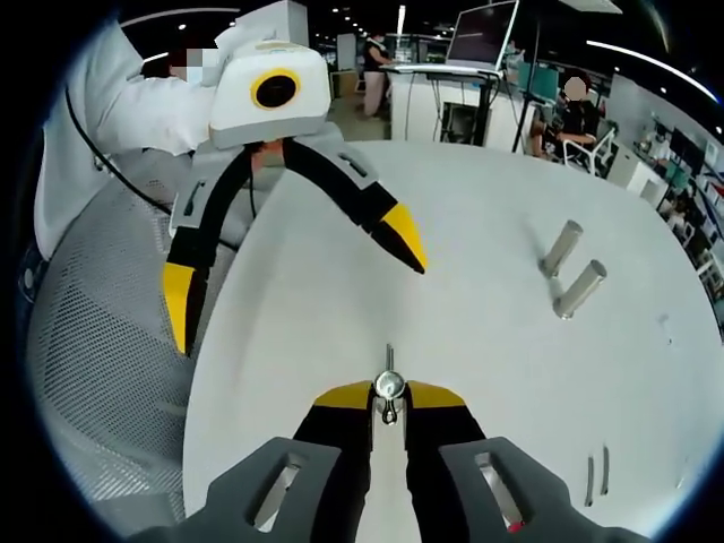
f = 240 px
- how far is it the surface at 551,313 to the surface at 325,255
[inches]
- Around 8.9 inches
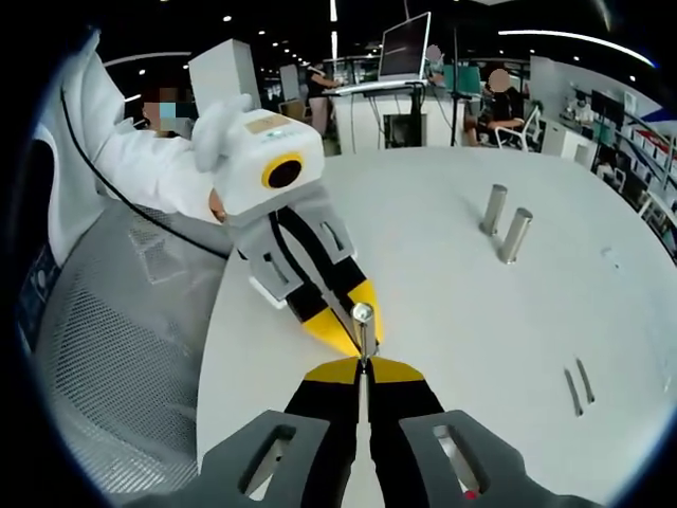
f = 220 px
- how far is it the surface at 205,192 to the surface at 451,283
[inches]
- Around 9.6 inches
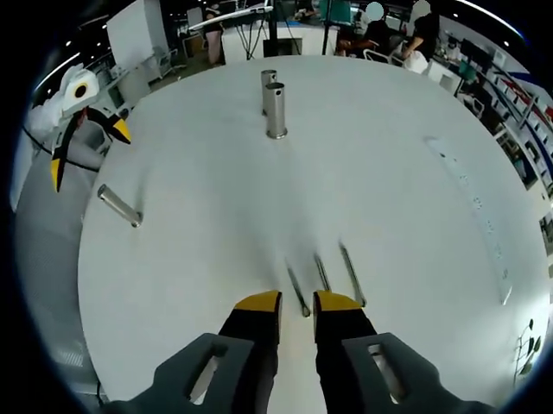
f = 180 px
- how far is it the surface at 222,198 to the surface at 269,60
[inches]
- Around 17.8 inches
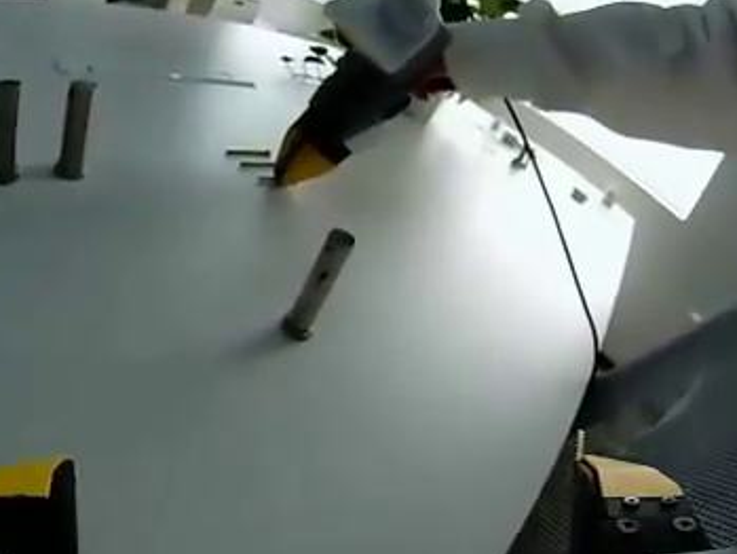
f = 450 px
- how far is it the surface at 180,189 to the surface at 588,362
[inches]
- Around 15.0 inches
